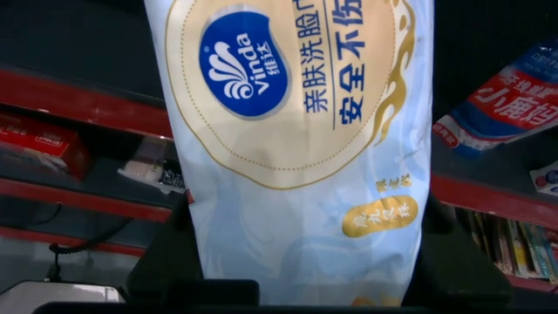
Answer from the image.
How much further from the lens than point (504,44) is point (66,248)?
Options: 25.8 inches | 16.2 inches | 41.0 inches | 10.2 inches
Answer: 25.8 inches
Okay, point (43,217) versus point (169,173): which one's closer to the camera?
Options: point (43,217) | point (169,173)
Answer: point (169,173)
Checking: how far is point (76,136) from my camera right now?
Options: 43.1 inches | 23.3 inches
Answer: 23.3 inches
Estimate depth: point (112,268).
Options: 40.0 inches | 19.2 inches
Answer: 40.0 inches
